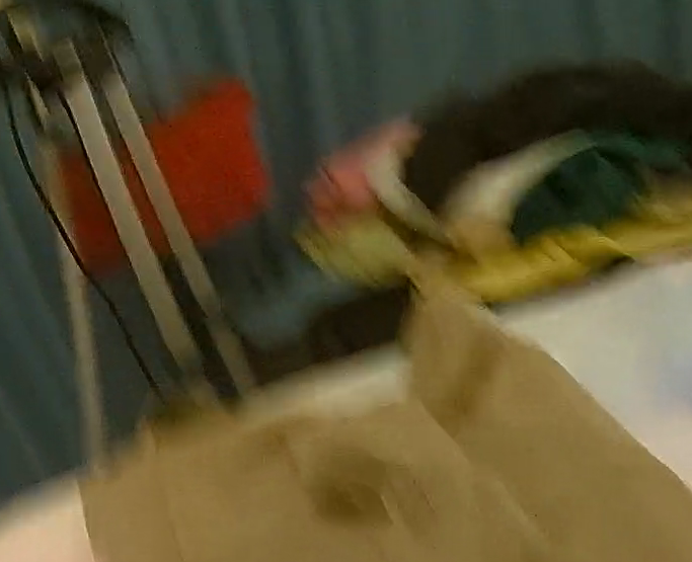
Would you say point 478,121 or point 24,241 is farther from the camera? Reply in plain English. Point 24,241 is further.
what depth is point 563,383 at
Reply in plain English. I'd say 0.32 m.
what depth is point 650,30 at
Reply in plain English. 1.43 m.
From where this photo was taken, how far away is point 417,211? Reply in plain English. Looks like 1.13 m.
